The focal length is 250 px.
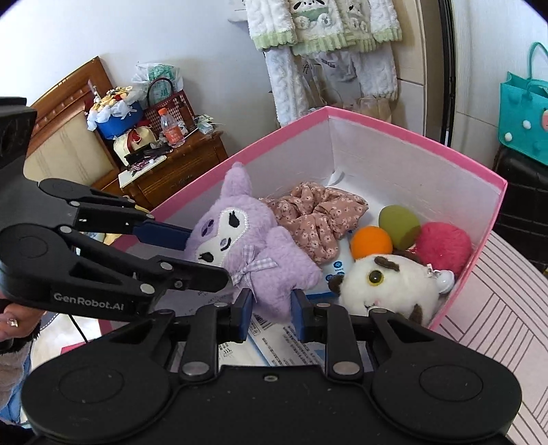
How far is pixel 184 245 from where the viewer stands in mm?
192

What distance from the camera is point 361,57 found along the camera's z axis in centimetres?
80.3

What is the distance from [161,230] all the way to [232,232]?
55 millimetres

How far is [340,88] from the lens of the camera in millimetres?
1145

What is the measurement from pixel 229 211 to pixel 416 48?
1.07m

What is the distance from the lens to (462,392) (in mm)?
37

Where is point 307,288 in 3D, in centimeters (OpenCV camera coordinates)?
(2.2, 2.9, 14.8)

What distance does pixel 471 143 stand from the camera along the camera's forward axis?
0.69 m

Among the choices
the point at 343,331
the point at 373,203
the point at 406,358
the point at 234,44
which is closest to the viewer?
the point at 406,358

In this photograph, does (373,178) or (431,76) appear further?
(431,76)

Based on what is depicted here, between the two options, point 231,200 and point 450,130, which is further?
point 450,130

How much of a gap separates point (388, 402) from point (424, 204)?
229 millimetres

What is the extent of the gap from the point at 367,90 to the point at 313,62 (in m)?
0.37

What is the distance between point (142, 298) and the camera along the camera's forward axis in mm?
102

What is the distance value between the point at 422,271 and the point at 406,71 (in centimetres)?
107.9

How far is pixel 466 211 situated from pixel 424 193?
4.8 centimetres

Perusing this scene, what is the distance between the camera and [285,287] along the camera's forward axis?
0.14 m

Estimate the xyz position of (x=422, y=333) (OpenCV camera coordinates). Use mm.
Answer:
(50, 31, 69)

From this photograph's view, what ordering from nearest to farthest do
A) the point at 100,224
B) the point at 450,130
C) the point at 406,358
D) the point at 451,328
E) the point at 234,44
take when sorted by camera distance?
the point at 406,358 → the point at 100,224 → the point at 451,328 → the point at 450,130 → the point at 234,44

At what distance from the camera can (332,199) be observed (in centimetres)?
25.1

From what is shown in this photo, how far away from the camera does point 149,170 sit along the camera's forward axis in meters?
0.87

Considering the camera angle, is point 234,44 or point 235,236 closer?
point 235,236

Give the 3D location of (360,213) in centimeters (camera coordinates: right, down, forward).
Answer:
(8.7, -2.4, 23.5)
